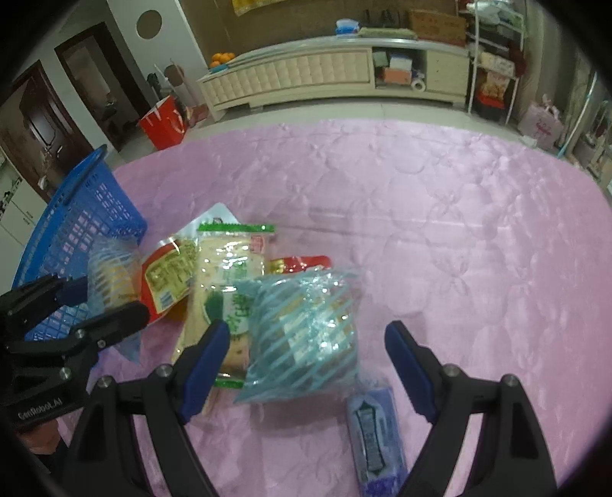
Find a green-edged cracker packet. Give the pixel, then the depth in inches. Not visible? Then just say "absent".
[226, 282], 6.2 inches
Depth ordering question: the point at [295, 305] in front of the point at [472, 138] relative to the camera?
yes
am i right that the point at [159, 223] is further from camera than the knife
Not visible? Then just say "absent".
absent
